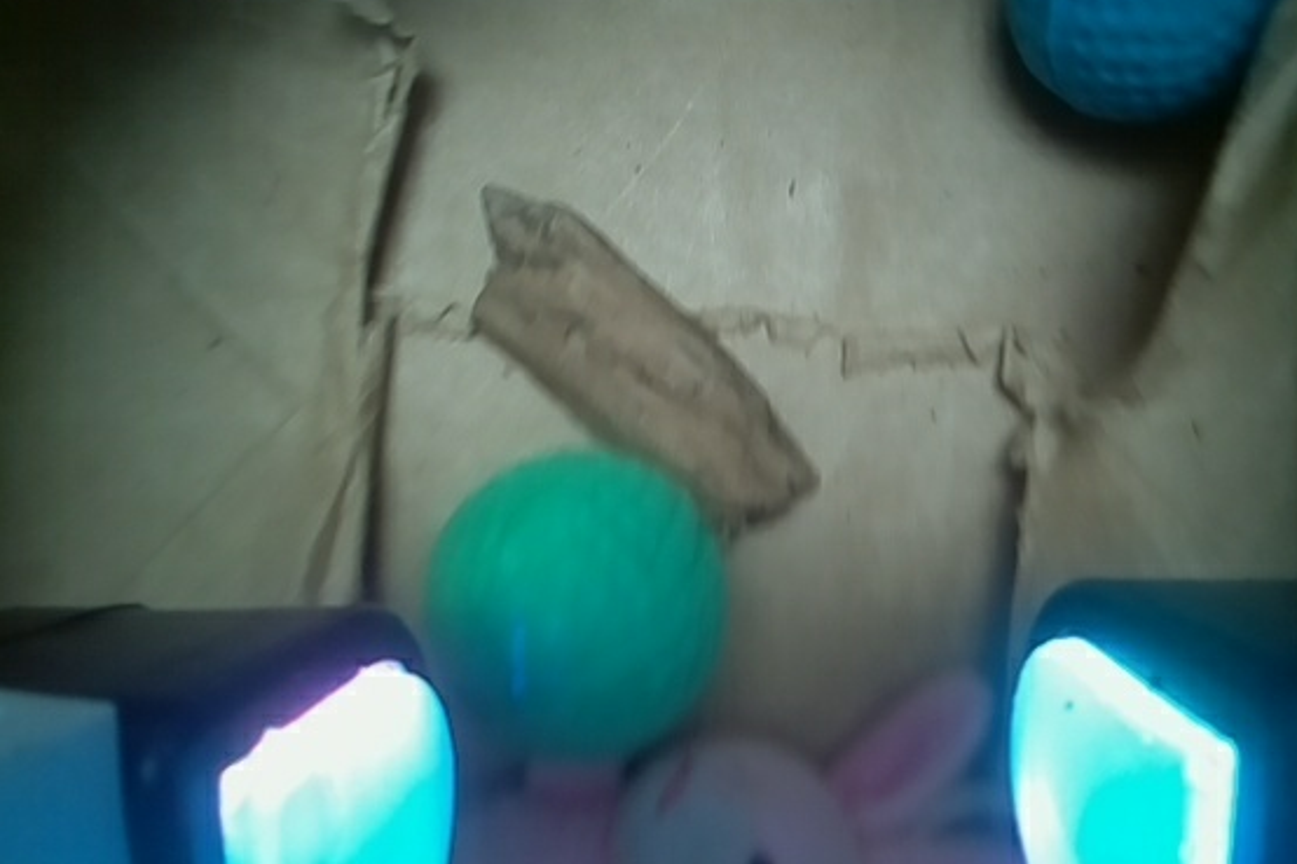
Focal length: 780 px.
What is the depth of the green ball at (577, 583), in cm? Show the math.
Real span: about 3.6 cm
Edges: (577, 453), (577, 757)
Span in the image = 757 - 453 = 304 px
Distance from the camera = focal length * real span / span in the image = 780 * 3.6 / 304 = 9.2 cm
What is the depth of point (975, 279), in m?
0.127
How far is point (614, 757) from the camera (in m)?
0.090
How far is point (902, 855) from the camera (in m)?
0.103
